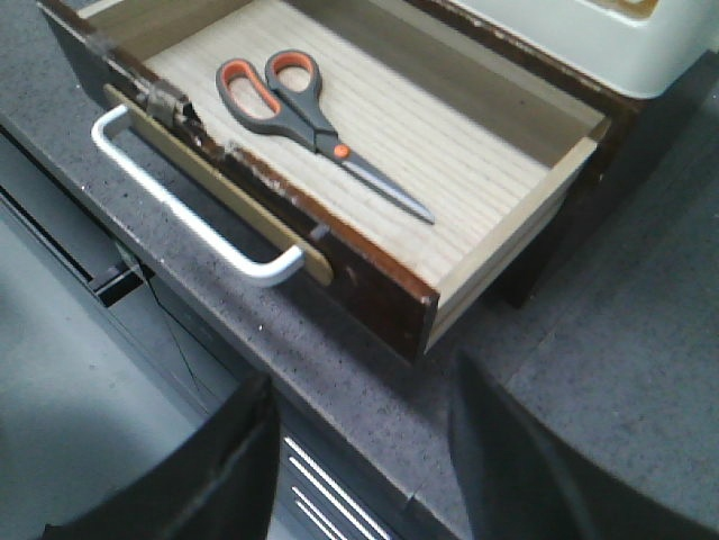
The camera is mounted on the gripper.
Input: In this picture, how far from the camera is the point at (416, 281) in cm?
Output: 24.2 cm
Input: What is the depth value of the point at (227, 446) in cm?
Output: 8.3 cm
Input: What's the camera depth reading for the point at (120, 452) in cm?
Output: 122.9 cm
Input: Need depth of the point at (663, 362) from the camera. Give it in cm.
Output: 43.2 cm
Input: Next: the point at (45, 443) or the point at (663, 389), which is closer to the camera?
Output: The point at (663, 389)
